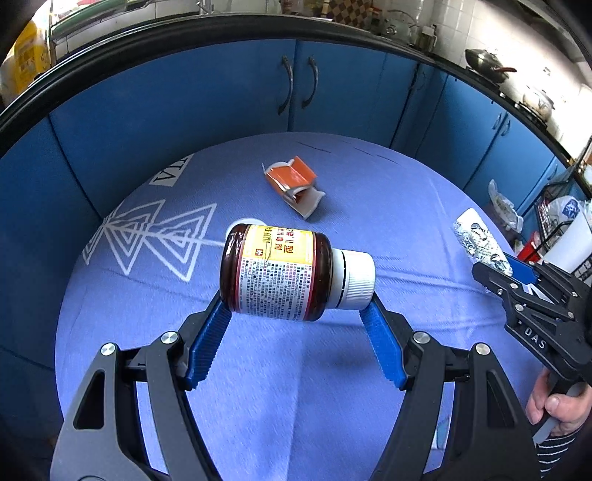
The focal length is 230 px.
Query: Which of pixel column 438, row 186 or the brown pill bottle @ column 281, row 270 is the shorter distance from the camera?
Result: brown pill bottle @ column 281, row 270
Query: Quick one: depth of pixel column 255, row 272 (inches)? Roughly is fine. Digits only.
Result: 3
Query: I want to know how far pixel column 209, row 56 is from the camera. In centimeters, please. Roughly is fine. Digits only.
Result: 20
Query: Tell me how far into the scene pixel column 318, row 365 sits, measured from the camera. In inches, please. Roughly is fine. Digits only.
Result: 6
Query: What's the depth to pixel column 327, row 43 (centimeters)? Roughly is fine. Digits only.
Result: 31
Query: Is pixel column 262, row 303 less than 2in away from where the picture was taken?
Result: No
